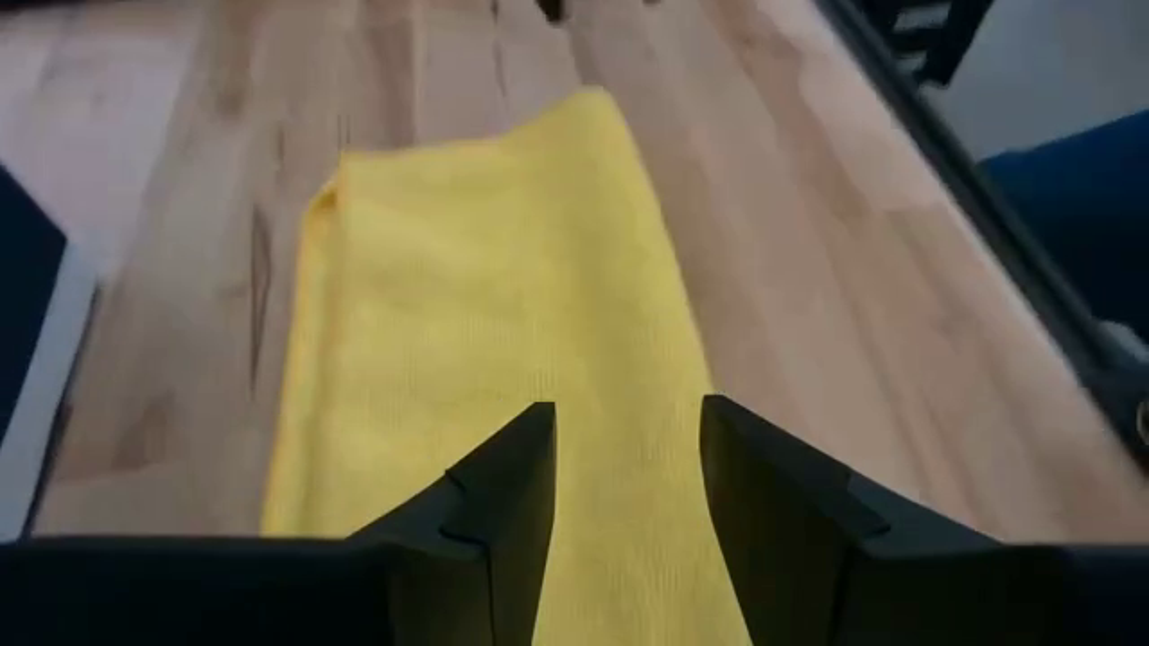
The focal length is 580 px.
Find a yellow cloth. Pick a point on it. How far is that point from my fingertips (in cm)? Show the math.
Where the fingertips would meet: at (632, 431), depth: about 11.0 cm
Yellow cloth: at (492, 296), depth: about 23.4 cm
Forward = object depth - fingertip depth = 23.4 - 11.0 = 12.4 cm
Right of the fingertips: about -4.5 cm
Down from the fingertips: about -3.2 cm
Straight-line distance = sqrt(forward^2 + right^2 + down^2) = sqrt(12.4^2 + (-4.5)^2 + (-3.2)^2) = 13.6 cm
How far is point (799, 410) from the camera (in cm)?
20.0
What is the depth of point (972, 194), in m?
0.247
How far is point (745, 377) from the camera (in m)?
0.209
